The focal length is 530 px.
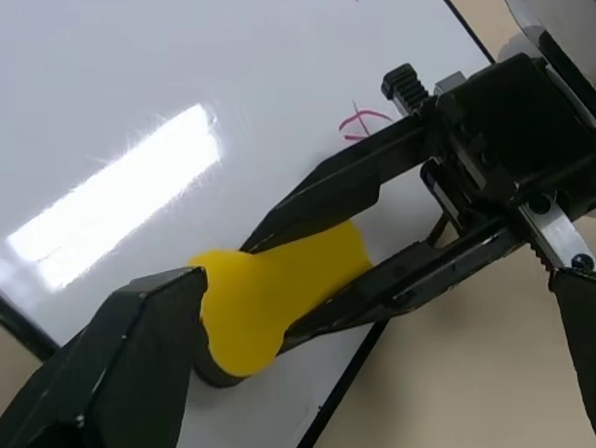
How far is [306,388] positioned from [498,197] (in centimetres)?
9.1

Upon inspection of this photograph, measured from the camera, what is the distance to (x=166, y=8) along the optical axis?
0.195 m

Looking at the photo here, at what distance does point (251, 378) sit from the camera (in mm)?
170

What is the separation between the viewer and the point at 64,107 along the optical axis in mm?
163

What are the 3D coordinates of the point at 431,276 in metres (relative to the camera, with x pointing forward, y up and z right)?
(0.144, -0.015, 0.037)

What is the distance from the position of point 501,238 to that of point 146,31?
0.449 ft

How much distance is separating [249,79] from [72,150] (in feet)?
0.247

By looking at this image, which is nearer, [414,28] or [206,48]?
[206,48]

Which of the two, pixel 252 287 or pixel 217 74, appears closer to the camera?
pixel 252 287

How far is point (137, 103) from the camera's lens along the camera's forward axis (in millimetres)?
176

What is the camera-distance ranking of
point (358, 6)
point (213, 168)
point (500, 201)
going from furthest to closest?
point (358, 6) > point (213, 168) > point (500, 201)

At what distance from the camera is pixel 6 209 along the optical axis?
144 millimetres

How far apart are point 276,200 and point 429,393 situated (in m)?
0.095

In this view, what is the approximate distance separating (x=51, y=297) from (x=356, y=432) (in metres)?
0.111

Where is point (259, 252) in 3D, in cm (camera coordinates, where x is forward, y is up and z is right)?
(15.8, -0.9, -1.1)

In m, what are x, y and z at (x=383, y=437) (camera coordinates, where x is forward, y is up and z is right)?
(0.187, -0.078, 0.031)

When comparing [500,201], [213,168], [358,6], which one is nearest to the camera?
[500,201]

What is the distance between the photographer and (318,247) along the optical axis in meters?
0.169

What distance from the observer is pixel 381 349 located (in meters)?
0.201

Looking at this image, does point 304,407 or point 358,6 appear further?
point 358,6

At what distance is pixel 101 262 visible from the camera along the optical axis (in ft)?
0.507

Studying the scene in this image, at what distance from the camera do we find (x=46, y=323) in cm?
14.1
